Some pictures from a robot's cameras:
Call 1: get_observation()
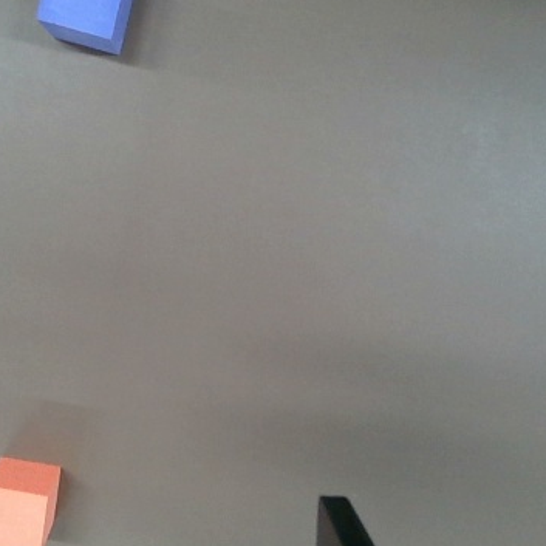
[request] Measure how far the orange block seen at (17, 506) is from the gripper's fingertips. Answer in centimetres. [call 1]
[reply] About 41.9cm
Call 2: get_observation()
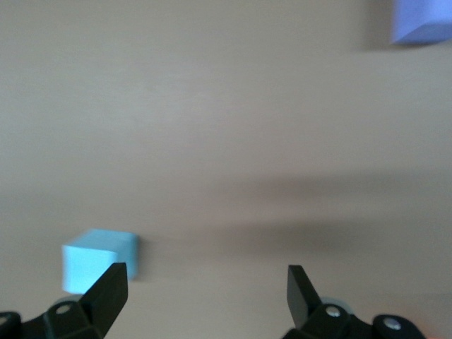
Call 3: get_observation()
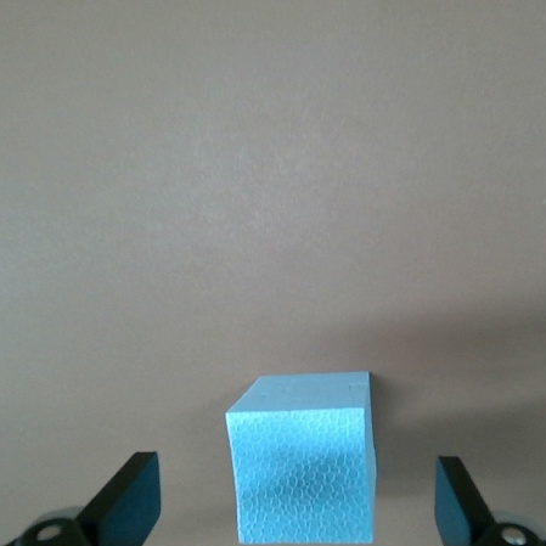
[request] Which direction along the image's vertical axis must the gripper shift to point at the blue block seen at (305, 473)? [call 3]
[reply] Down
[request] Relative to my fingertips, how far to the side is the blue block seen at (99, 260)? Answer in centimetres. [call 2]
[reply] Left by 13.8cm
